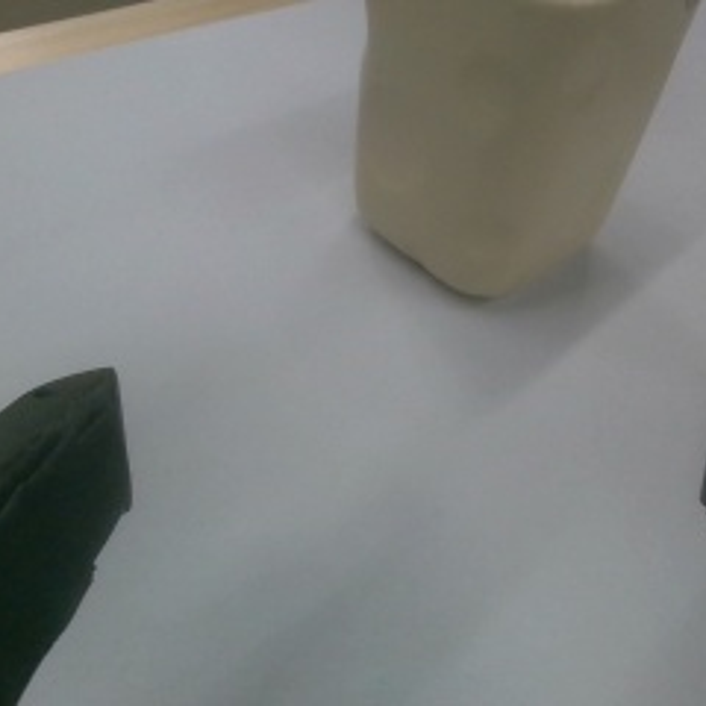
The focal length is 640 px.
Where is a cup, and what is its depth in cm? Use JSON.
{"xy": [510, 133], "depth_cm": 17.8}
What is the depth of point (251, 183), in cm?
27.4
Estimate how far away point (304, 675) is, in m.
0.149
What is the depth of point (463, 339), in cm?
22.3
